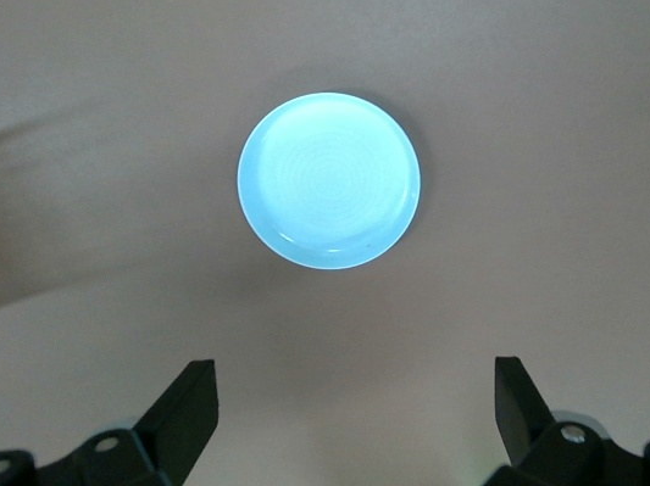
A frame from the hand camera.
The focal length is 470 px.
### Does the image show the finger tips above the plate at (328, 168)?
No.

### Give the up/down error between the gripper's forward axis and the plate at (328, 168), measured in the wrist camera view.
Should be 4.9 cm up.

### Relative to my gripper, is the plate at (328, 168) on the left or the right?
Left, judging by the image.

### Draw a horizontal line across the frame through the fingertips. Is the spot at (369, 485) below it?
Yes.

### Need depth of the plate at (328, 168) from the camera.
It's about 49.2 cm away.

